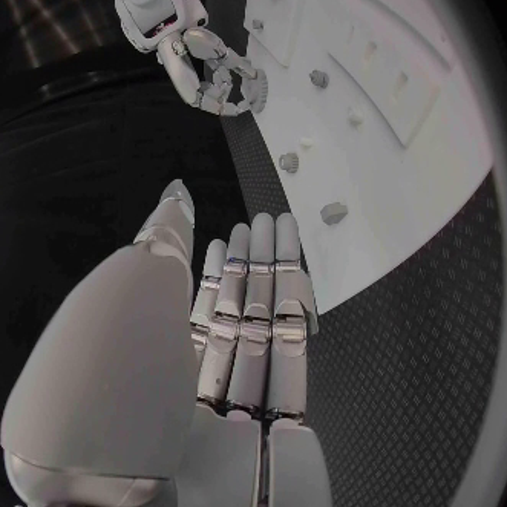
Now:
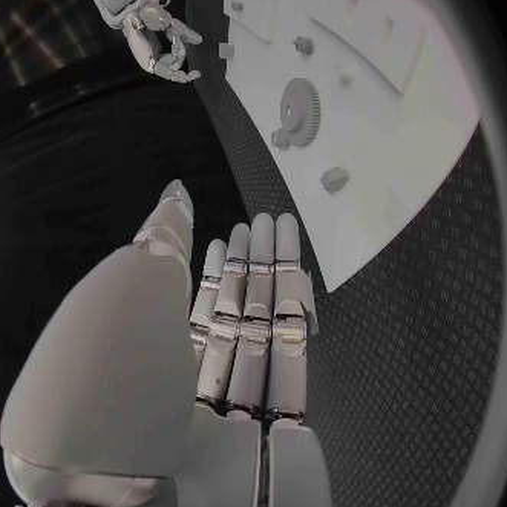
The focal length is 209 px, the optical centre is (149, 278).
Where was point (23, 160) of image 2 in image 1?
[32, 142]
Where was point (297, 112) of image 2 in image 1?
[306, 141]
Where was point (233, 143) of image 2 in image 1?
[242, 154]
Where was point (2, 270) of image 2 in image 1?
[5, 250]
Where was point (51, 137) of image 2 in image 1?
[61, 121]
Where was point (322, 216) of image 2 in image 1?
[319, 243]
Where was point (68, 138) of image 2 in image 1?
[78, 125]
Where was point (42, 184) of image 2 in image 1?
[49, 168]
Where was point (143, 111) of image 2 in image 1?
[154, 105]
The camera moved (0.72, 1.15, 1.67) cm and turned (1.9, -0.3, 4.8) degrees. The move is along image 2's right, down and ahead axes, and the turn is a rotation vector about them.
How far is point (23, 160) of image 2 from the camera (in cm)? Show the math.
Match in image 1: (32, 142)
Lens distortion: too large to triangulate
Depth ≈ 114.7 cm
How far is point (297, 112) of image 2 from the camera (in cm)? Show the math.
Match in image 1: (306, 141)
Lens distortion: too large to triangulate
Depth ≈ 16.8 cm
